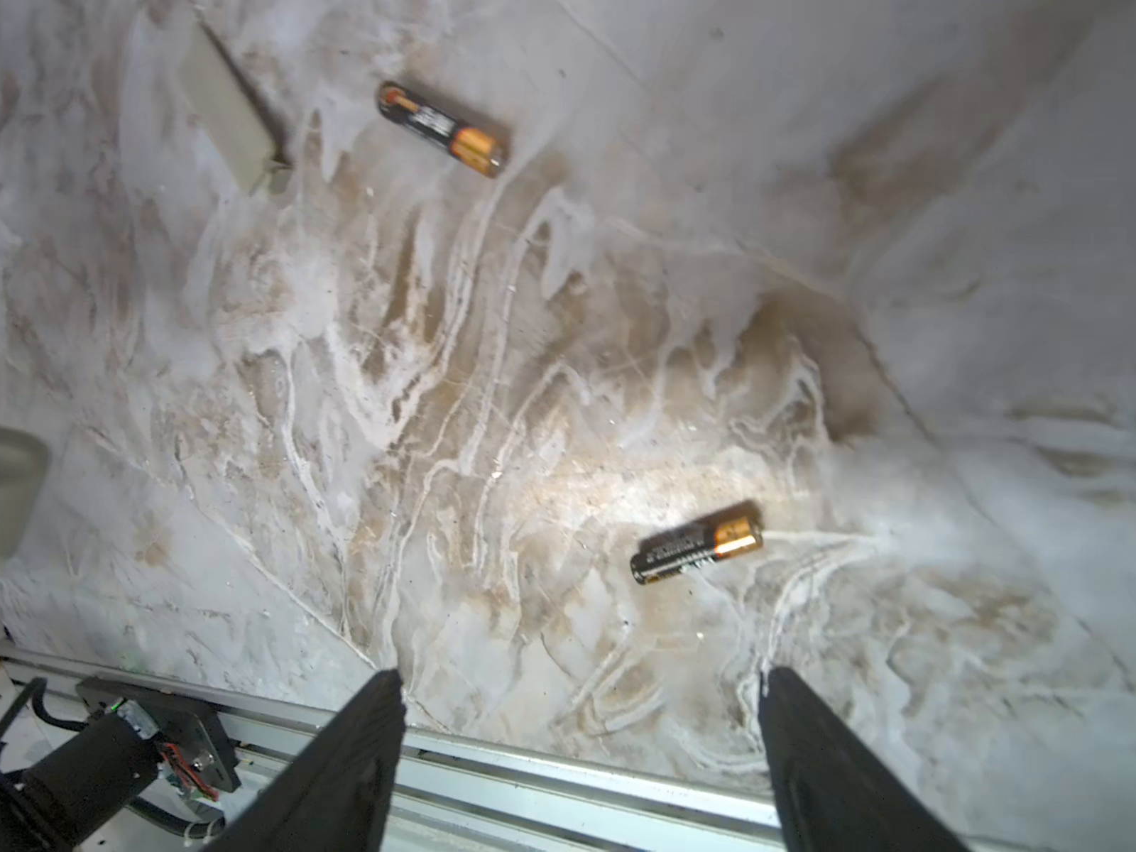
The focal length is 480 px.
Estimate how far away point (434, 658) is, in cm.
22.8
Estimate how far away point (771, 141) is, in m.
0.12
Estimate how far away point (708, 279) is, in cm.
13.3
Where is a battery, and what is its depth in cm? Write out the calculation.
Position in the image: (402, 104)
Opposite edges: (377, 93), (504, 164)
Size in pixels = √((504 - 377)² + (164 - 93)²) = 145 px
Real size ≈ 4.5 cm
Distance = focal length × real size / size in pixels = 480 × 4.5 / 145 = 14.9 cm
